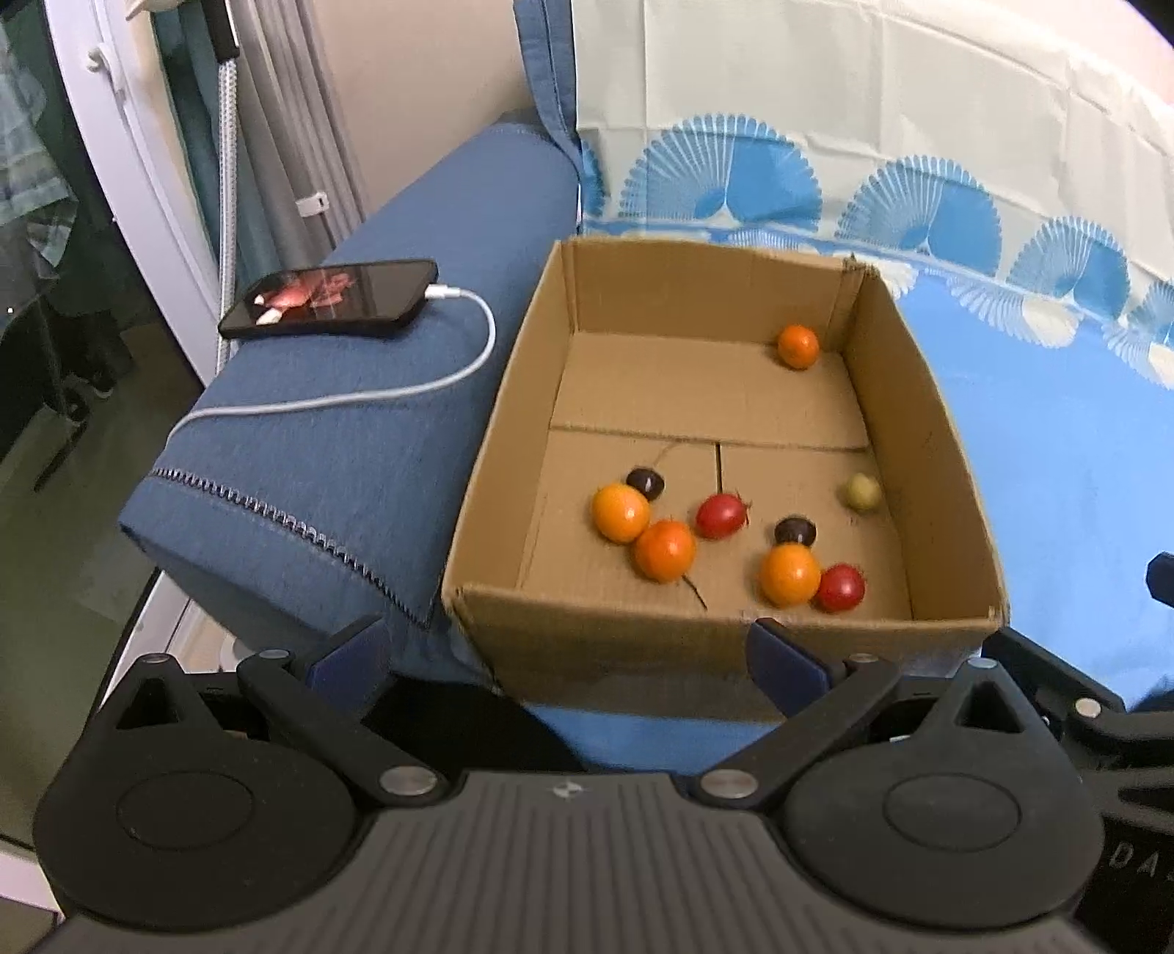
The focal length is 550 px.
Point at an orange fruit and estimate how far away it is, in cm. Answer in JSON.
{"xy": [666, 548], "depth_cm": 32.5}
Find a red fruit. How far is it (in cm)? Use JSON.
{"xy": [841, 584], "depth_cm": 30.3}
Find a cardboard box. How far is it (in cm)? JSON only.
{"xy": [646, 356], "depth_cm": 48.4}
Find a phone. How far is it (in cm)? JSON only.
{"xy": [376, 299], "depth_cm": 32.3}
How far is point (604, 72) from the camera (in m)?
0.546
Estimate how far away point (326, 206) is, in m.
0.675
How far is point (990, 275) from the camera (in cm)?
58.2
